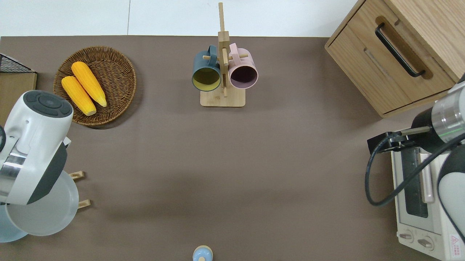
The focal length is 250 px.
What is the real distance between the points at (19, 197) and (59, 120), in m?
0.12
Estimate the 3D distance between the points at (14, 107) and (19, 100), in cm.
1.4
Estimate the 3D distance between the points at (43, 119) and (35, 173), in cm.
8.2
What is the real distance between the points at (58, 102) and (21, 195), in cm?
15.0
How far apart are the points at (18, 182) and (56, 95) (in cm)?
15.1
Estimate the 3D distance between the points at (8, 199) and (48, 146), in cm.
8.6
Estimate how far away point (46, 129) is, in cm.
38.8
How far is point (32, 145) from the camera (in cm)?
37.1
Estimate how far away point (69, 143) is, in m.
0.56
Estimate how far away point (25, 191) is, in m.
0.36
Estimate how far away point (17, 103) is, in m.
0.38
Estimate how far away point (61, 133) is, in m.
0.42
